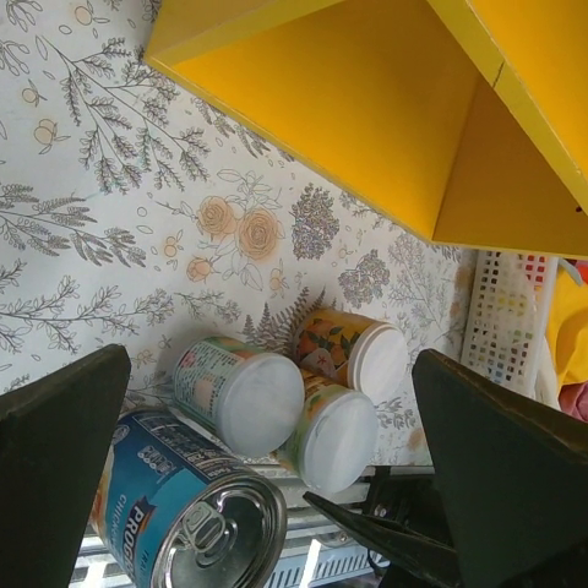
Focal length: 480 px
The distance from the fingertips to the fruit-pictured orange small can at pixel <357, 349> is 21.9 centimetres.
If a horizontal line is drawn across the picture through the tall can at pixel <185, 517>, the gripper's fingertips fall above it.
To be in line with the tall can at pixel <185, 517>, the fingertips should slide 4.0 centimetres left.
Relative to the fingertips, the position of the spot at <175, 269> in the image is higher.
